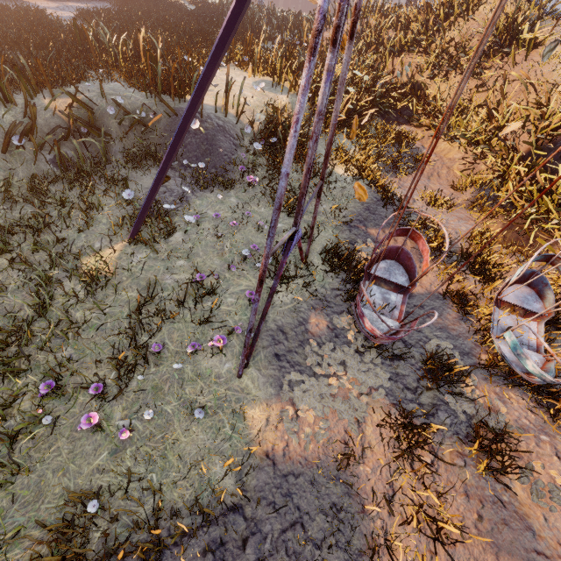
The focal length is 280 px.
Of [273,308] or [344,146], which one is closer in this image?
[273,308]

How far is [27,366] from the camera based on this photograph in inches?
157

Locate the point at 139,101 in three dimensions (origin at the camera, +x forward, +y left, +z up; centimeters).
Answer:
(842, 422, 538)

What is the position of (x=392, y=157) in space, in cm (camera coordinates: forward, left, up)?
(991, -395, 435)

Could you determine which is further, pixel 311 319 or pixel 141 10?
pixel 141 10

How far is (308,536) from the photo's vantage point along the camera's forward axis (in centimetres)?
321

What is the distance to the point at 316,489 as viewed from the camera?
11.6ft

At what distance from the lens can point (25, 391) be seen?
149 inches

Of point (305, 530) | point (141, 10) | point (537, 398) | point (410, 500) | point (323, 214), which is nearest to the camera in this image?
point (305, 530)

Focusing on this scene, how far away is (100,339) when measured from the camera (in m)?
4.40

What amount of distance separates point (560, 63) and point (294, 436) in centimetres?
1490

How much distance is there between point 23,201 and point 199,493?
22.9 ft

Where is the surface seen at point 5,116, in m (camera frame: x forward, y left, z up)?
(6.66, 6.52, 3.90)

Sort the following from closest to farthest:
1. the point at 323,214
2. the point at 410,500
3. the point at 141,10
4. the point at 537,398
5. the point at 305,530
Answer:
the point at 305,530 → the point at 410,500 → the point at 537,398 → the point at 323,214 → the point at 141,10

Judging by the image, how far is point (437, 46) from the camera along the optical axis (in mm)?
12031

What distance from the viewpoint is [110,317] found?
468 cm

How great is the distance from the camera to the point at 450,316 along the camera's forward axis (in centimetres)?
594

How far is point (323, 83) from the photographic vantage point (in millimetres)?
2605

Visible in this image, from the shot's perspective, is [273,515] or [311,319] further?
[311,319]

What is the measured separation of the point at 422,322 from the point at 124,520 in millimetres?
5660

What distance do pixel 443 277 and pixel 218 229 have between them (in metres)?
5.36

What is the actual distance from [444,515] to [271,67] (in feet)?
48.5

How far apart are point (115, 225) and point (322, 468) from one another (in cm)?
608
